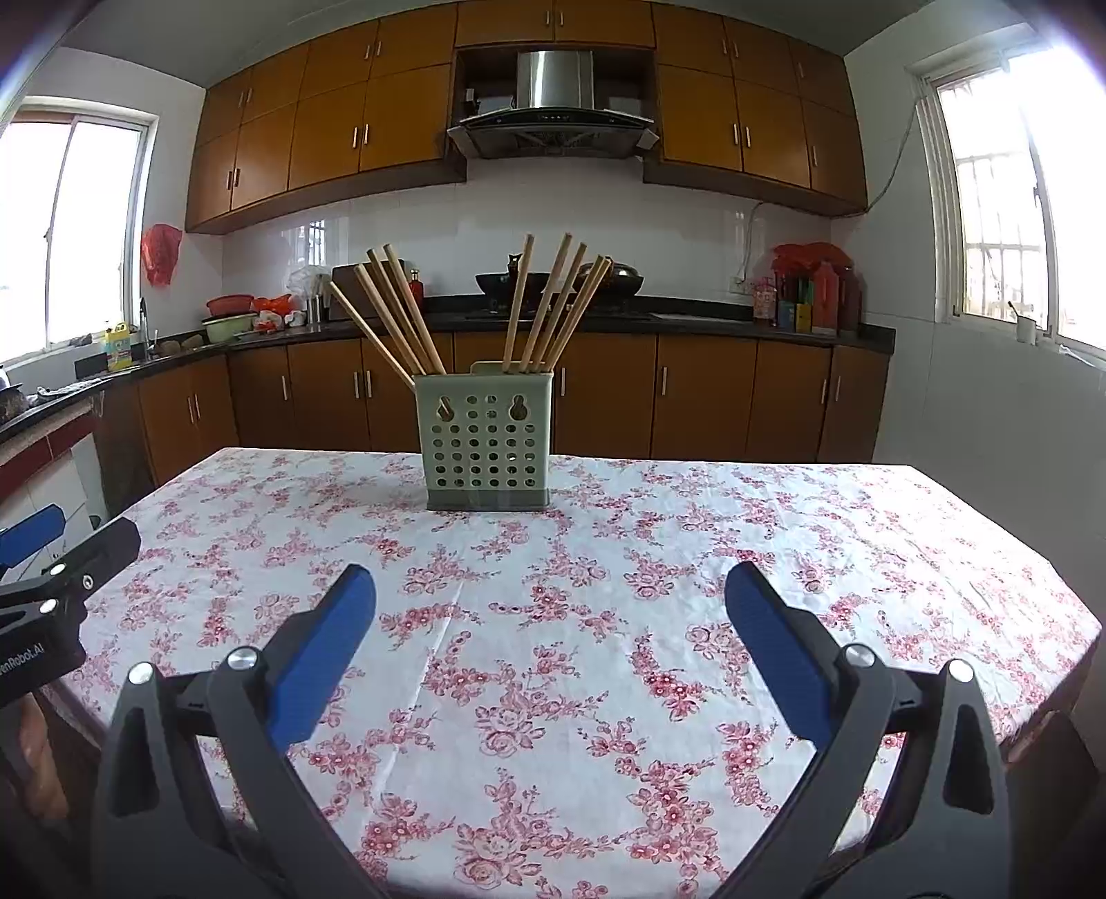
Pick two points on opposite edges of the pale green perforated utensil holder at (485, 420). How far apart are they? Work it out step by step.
Physical size ≈ 12.5 cm
Edge pixels: (419, 436), (549, 436)
Size in the image = 549 - 419 = 130 px
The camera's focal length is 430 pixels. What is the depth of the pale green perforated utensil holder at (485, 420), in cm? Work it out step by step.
Distance = focal length · physical size / size in the image = 430 · 12.5 / 130 = 41.3 cm
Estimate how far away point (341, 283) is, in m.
1.867
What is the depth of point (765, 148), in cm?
134.6
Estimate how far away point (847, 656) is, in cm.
6.3
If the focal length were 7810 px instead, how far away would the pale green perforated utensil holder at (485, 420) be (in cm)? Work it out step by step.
Distance = focal length · physical size / size in the image = 7810 · 12.5 / 130 = 751.0 cm
